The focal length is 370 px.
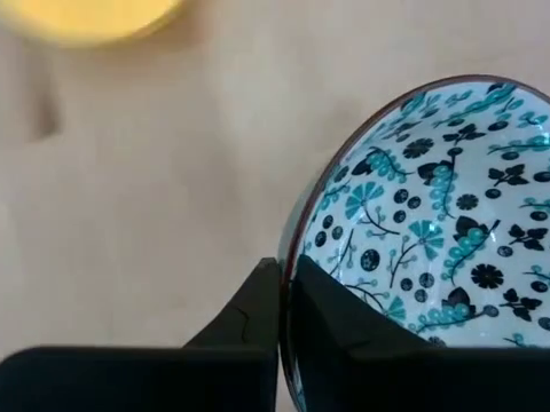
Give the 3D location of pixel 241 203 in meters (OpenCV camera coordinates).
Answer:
(-0.022, -0.002, 0.236)

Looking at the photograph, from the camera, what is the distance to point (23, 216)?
0.209 m

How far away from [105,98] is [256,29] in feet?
0.324

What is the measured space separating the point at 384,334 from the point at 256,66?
0.196 m

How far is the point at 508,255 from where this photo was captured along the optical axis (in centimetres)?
15.9

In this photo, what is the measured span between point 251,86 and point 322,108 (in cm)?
4.7

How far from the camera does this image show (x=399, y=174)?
0.153 metres

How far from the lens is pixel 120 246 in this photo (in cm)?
22.4

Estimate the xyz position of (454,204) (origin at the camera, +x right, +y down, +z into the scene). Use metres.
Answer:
(0.074, -0.001, 0.160)

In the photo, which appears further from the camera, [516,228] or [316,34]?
[316,34]

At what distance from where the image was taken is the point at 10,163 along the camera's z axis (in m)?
0.204

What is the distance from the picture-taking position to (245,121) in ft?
0.752

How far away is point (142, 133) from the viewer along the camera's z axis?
0.712ft

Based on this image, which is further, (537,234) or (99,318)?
(99,318)

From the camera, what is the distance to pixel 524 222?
0.155 metres

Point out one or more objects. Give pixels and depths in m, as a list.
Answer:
- patterned bowl [460, 229]: 0.162 m

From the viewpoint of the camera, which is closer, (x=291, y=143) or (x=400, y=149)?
(x=400, y=149)

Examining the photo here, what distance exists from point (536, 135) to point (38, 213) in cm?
24.8
